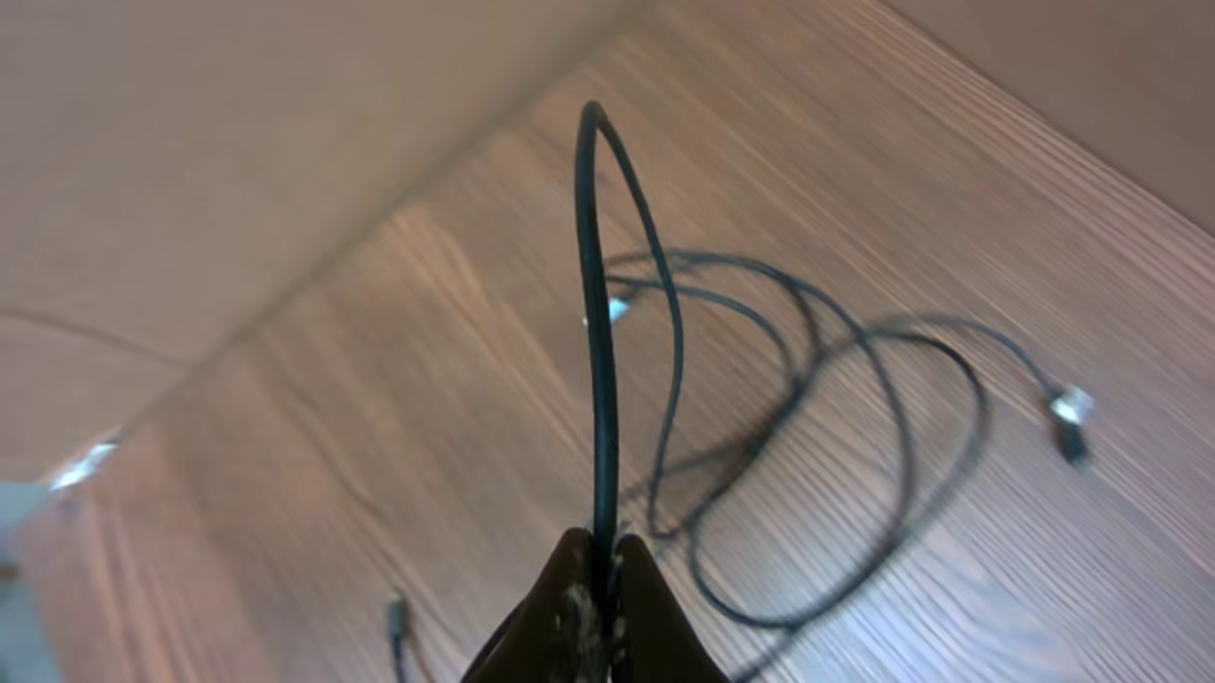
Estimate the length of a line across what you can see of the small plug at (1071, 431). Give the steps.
Physical span ≈ 4.9 cm
Edges: (1071, 386), (1071, 463)
Span in pixels = 463 - 386 = 77 px
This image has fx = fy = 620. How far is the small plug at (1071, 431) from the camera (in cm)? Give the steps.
Distance = focal length × physical span / span in pixels = 620 × 4.9 / 77 = 39.5 cm
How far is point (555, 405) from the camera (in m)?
0.439
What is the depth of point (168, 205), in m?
0.383
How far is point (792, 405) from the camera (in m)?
0.412
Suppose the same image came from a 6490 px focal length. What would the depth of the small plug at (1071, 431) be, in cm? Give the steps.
Distance = focal length × physical span / span in pixels = 6490 × 4.9 / 77 = 413.0 cm
